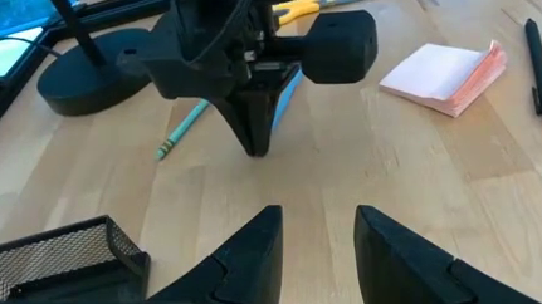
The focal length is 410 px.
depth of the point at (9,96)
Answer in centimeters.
54.0 centimeters.
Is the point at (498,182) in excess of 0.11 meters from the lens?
Yep.
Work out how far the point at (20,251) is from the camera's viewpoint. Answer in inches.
11.9 inches.
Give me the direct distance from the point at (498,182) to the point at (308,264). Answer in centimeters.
13.6 centimeters.
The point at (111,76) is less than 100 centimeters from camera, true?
Yep.
